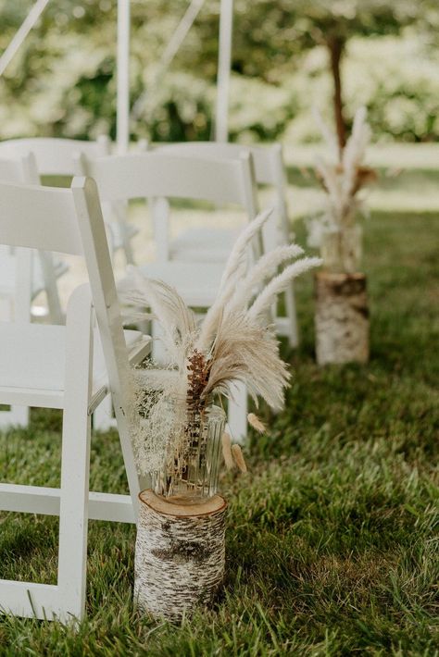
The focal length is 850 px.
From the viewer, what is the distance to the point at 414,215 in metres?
8.83

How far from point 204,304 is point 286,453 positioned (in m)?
0.53

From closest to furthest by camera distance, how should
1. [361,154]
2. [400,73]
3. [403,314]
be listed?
[361,154] < [403,314] < [400,73]

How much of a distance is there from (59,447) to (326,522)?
0.92 metres

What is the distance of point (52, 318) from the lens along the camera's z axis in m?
2.68

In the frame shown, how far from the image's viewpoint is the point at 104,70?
15.2 meters

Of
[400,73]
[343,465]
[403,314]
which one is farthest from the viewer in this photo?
[400,73]

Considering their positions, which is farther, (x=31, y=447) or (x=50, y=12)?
(x=50, y=12)

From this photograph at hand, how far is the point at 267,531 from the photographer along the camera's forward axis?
6.76 ft

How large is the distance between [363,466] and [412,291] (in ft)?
9.50

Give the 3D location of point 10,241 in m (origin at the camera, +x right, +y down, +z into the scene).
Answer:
(-0.38, -0.16, 1.54)

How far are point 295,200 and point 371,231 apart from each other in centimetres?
203

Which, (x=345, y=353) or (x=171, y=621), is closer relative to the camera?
(x=171, y=621)

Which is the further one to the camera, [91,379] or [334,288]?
[334,288]

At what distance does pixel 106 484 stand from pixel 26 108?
13660 millimetres

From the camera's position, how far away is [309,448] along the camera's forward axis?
2.66 meters

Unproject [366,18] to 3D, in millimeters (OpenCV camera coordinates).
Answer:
(2170, -4580, 12555)

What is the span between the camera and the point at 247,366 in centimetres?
165

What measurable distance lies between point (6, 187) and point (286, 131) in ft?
53.2

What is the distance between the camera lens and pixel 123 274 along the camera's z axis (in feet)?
17.8

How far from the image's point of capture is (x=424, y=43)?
15328mm

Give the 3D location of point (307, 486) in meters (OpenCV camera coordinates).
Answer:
(0.24, 0.43, 2.31)

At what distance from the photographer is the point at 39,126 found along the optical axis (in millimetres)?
15234
